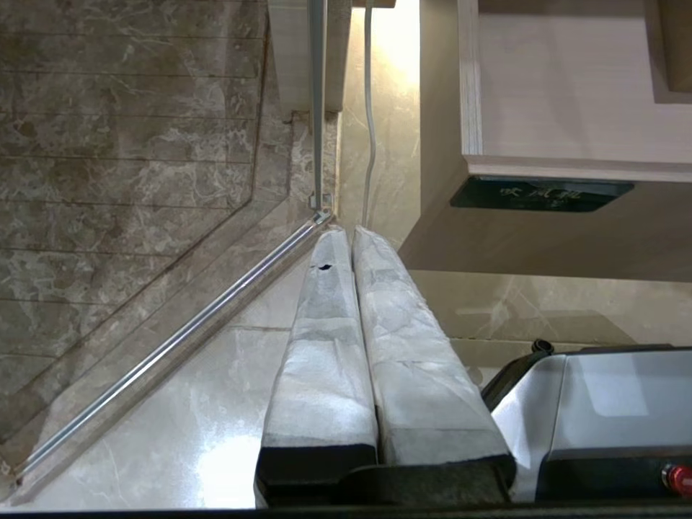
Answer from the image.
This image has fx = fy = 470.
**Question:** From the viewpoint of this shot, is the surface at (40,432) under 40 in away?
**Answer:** yes

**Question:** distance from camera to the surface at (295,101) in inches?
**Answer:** 28.1 in

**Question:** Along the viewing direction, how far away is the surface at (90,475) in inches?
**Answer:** 23.4 in

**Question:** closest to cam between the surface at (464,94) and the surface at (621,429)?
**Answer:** the surface at (464,94)

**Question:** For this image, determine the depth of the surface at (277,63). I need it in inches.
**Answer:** 24.5 in

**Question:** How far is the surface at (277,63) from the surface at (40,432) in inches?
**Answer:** 23.1 in

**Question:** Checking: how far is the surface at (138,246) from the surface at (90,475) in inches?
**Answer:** 12.7 in

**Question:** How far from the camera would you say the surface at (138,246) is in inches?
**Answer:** 26.6 in

